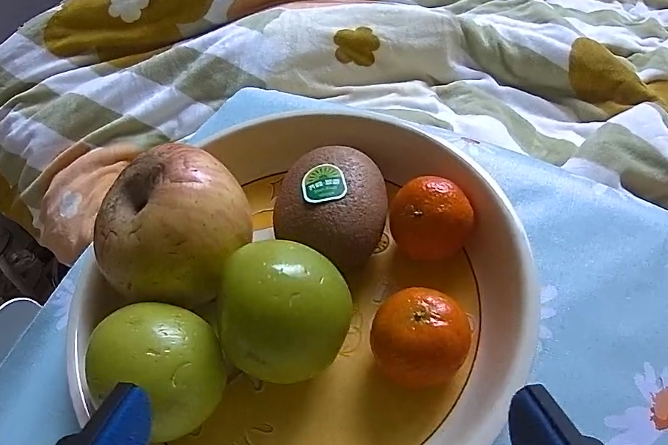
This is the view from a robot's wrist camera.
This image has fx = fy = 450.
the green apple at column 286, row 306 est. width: 45 mm
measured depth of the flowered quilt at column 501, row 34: 532 mm
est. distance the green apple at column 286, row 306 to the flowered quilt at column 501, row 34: 572 mm
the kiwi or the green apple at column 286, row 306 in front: the green apple
